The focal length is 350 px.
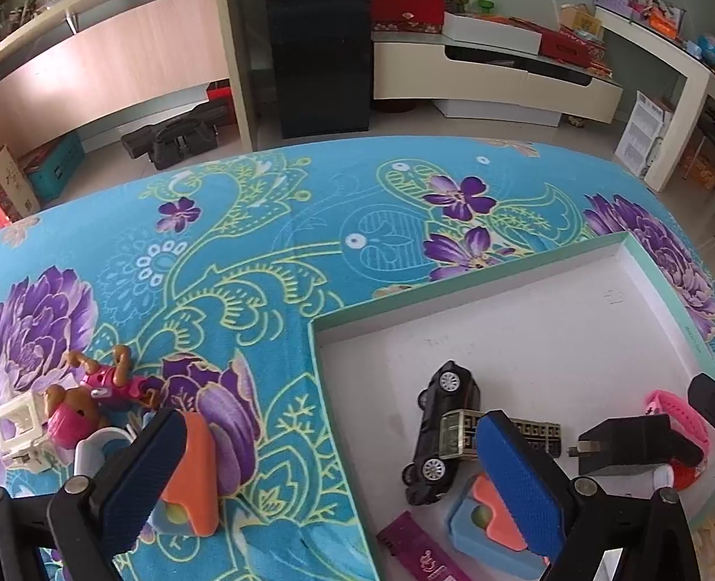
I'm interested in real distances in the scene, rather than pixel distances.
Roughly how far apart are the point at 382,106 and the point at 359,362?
4.298ft

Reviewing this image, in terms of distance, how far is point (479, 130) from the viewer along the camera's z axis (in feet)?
4.186

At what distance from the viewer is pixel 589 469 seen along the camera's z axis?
147 millimetres

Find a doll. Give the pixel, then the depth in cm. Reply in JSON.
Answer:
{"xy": [96, 391], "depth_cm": 15.5}

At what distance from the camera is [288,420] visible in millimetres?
184

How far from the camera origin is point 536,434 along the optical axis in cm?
15.1

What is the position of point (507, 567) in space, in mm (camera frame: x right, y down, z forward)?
(78, 133, 119)

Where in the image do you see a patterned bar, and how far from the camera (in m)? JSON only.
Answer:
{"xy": [538, 428], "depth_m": 0.154}

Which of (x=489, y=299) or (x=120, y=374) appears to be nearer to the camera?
(x=120, y=374)

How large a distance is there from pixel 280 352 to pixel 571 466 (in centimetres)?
19.6

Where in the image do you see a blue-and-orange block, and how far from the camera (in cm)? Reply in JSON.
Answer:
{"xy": [481, 519], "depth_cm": 13.3}

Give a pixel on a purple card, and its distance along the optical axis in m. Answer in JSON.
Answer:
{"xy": [441, 573], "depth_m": 0.123}

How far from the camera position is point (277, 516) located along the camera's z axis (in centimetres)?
15.0

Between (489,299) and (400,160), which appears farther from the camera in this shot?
(400,160)

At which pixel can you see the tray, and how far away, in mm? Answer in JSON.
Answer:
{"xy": [623, 249], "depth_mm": 252}

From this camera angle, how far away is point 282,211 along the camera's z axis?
27.4 centimetres

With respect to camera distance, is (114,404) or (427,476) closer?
(427,476)

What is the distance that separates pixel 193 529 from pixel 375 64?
4.185ft

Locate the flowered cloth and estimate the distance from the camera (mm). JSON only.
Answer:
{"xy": [209, 261], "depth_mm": 245}

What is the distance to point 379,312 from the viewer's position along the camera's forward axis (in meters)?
0.204

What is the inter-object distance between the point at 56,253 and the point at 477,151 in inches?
17.70

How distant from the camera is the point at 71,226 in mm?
276

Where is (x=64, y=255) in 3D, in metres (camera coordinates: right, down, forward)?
(-0.284, -0.039, 0.251)
